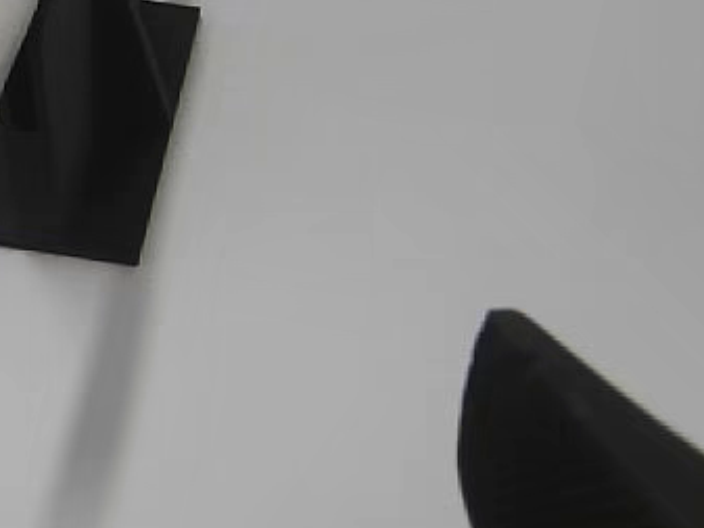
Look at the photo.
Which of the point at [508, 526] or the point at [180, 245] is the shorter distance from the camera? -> the point at [508, 526]
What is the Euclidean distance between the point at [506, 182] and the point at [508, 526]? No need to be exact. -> 37 cm
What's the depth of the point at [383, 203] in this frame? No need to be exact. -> 45 cm
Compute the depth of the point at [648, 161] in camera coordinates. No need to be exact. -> 49 cm
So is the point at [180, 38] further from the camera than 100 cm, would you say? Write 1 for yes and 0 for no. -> 0
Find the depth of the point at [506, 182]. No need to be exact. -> 47 cm
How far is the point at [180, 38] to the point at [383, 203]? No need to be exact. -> 13 cm
